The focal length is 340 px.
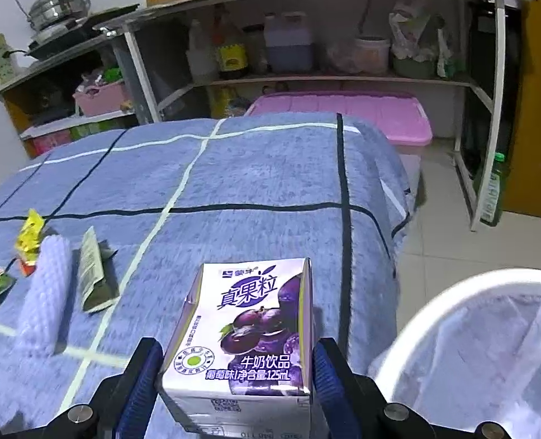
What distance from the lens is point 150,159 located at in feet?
1.350

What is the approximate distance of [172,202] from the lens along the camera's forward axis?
1.061 feet

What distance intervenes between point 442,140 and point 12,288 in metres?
1.457

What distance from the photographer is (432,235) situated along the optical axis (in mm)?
977

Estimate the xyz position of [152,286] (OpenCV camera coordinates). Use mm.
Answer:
(-85, 47, 235)

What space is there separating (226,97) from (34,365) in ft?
4.076

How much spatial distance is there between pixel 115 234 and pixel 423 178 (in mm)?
1189

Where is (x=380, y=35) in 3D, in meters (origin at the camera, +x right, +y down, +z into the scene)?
(0.403, -0.662, 1.060)

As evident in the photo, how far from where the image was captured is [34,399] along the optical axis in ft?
0.543

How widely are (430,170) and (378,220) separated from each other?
1.123 metres

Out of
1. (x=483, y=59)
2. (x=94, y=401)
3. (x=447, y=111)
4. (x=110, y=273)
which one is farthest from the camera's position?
(x=447, y=111)

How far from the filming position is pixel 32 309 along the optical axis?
0.195m

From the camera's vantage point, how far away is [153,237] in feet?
0.927

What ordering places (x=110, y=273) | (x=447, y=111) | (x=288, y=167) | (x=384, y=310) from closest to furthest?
(x=384, y=310) → (x=110, y=273) → (x=288, y=167) → (x=447, y=111)

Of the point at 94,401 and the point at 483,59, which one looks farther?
the point at 483,59

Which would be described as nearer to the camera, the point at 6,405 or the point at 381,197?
the point at 6,405

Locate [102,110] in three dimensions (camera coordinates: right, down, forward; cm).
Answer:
(-55.0, -38.2, 102.3)

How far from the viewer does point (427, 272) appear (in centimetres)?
87.2

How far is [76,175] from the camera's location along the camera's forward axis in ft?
1.410

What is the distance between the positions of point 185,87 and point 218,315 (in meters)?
1.208

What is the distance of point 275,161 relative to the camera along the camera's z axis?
1.149ft

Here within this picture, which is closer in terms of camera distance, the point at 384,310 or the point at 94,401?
the point at 94,401

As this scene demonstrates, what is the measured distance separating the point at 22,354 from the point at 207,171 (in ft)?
0.817
